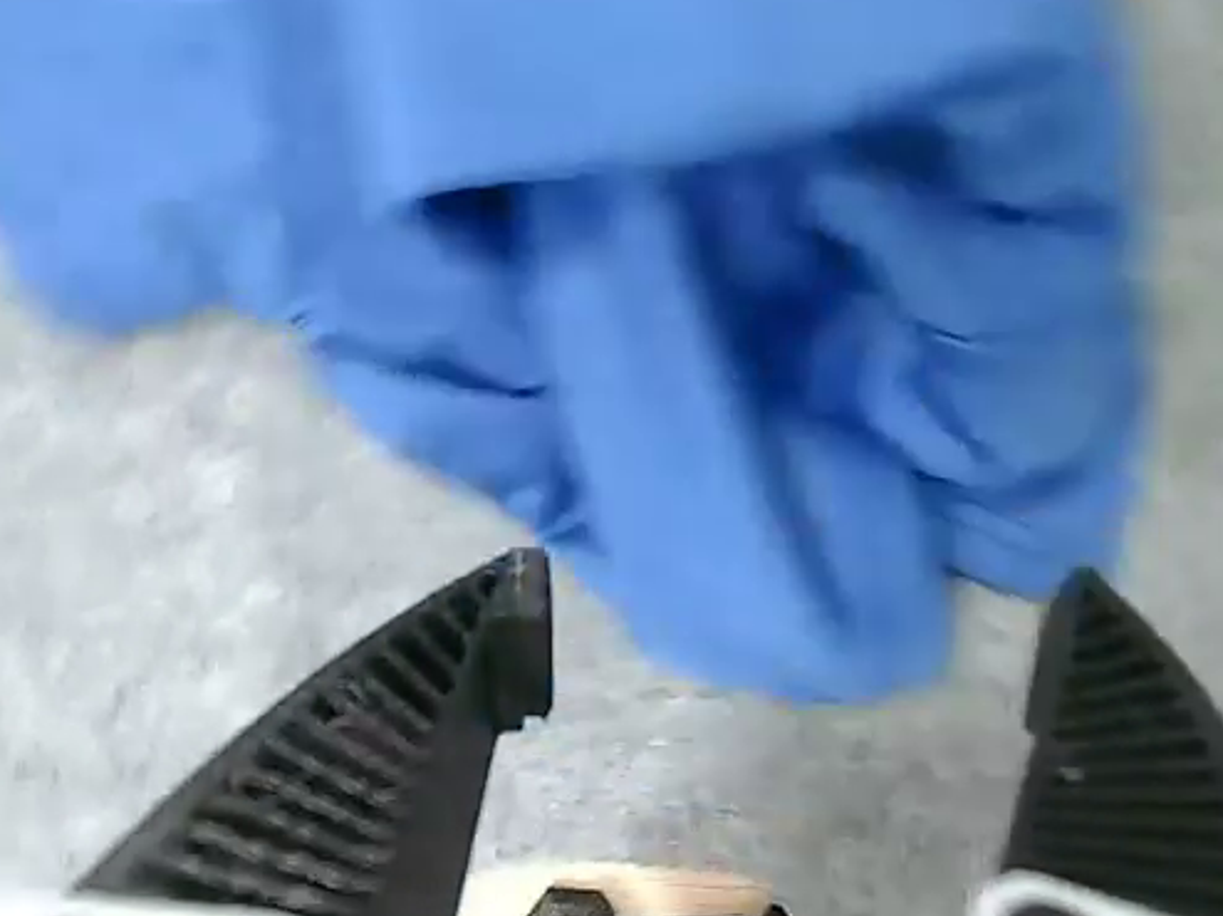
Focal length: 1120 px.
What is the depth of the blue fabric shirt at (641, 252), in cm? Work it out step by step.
True size ≈ 24.9 cm
Edge pixels: (6, 252), (1130, 252)
Apparent size = 1130 - 6 = 1124 px
Depth = focal length · true size / apparent size = 1120 · 24.9 / 1124 = 24.8 cm
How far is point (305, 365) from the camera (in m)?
0.258
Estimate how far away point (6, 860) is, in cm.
28.1
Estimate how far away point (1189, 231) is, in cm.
24.6
